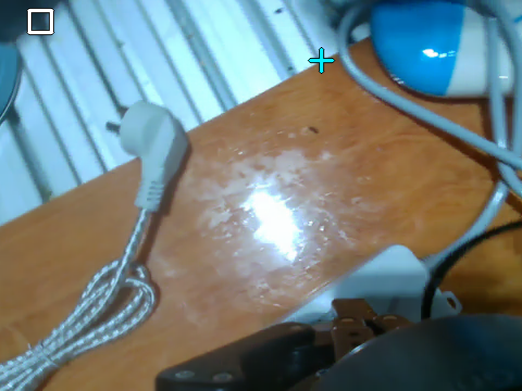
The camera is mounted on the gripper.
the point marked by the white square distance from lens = 35 centimeters.
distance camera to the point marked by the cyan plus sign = 33 centimeters.
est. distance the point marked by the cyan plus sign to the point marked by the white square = 20 centimeters.
